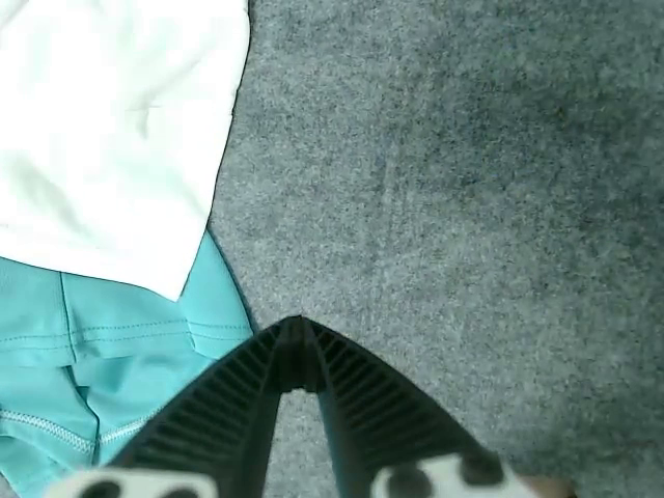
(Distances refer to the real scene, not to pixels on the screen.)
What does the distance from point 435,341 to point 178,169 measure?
6.33 inches

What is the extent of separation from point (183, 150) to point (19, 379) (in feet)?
0.496

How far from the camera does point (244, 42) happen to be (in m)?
0.230

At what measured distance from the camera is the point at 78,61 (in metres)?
0.222

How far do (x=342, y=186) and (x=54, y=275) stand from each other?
0.152 meters

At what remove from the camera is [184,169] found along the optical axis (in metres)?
0.241

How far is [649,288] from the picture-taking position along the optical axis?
0.763 ft

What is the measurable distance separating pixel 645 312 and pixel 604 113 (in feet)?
0.331

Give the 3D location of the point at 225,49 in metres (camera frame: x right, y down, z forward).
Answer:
(-0.051, -0.098, 0.230)

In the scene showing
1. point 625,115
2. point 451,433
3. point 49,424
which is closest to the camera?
point 451,433

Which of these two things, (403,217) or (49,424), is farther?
(49,424)

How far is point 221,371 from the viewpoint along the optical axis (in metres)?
0.105

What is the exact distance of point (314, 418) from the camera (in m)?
0.262

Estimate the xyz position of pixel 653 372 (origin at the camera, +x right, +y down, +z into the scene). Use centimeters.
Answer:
(16.5, 6.3, 23.9)

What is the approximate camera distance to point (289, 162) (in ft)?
0.790

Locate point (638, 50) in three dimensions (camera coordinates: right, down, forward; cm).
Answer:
(14.2, -9.2, 21.5)

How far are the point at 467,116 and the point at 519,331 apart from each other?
0.368 feet

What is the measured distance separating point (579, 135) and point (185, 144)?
0.193 metres

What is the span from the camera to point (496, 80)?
0.732ft

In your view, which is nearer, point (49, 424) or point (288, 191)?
point (288, 191)

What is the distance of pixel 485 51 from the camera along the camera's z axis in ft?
0.727

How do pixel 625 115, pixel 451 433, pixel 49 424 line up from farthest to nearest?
pixel 49 424
pixel 625 115
pixel 451 433
